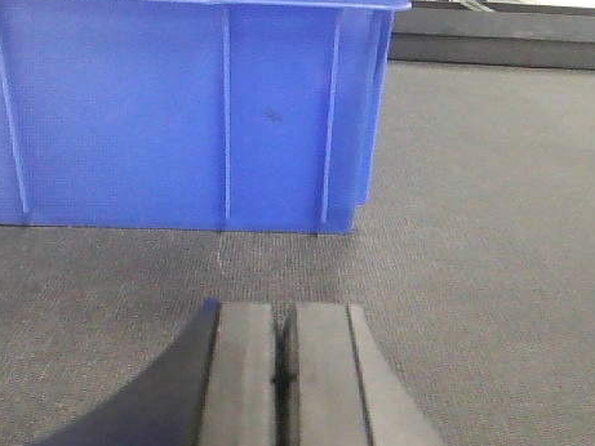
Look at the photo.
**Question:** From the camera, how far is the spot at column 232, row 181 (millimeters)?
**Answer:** About 427 mm

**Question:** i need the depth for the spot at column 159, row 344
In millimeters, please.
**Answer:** About 326 mm

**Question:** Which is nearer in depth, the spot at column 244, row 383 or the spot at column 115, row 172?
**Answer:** The spot at column 244, row 383

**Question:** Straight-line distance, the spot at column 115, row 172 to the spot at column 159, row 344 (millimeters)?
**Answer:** About 143 mm

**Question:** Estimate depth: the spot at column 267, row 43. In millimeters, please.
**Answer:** About 385 mm

